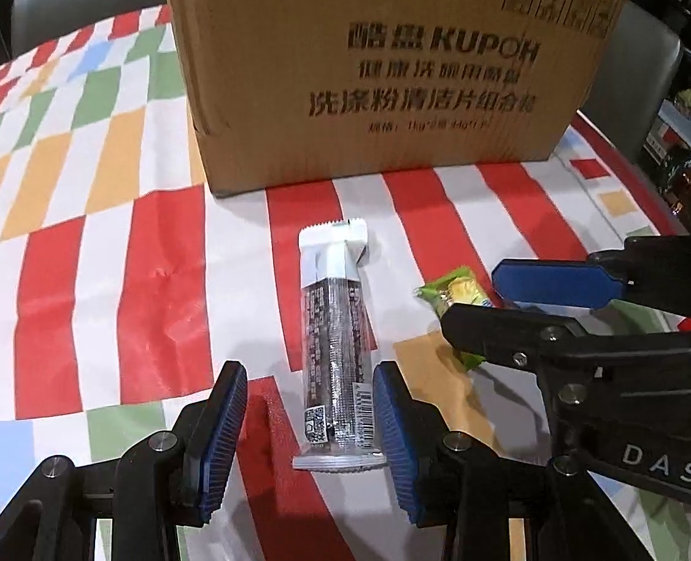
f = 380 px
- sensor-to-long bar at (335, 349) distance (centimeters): 13.6
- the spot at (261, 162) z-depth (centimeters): 17.7
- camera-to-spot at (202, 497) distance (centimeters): 6.6
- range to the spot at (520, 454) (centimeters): 13.3
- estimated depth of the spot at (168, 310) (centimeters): 15.4
